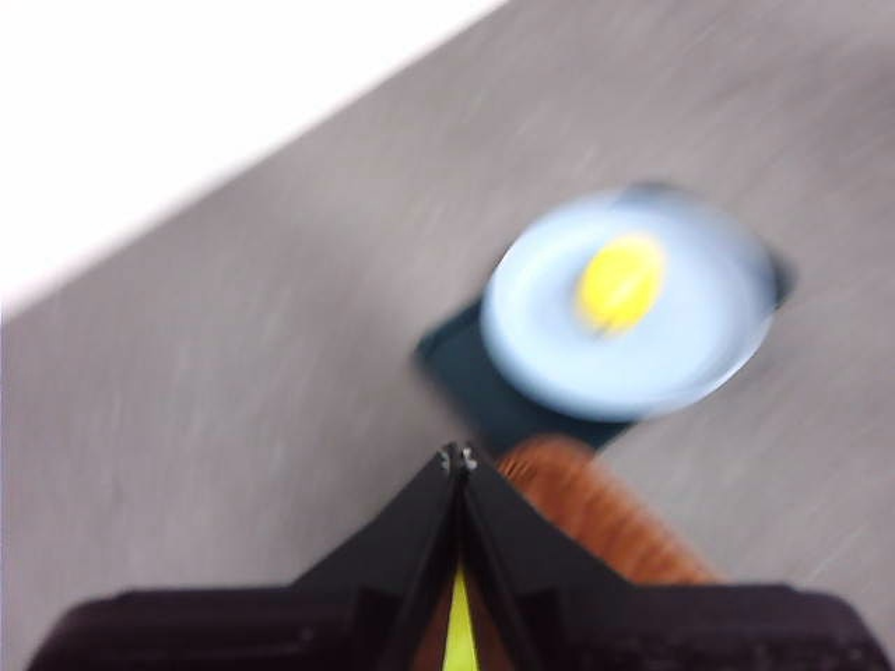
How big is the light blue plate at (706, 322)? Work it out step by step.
True size ~ 23.2 cm
Edge pixels: (482, 333), (772, 276)
Size in the image = sqrt((772 - 482)**2 + (333 - 276)**2) = 296 px
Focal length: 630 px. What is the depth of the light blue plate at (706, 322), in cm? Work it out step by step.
Distance from the camera = focal length * true size / size in the image = 630 * 23.2 / 296 = 49.4 cm
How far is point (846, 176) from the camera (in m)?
0.54
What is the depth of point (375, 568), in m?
0.08
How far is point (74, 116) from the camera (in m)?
0.58
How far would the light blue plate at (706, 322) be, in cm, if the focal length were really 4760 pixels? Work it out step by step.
Distance from the camera = focal length * true size / size in the image = 4760 * 23.2 / 296 = 373.1 cm
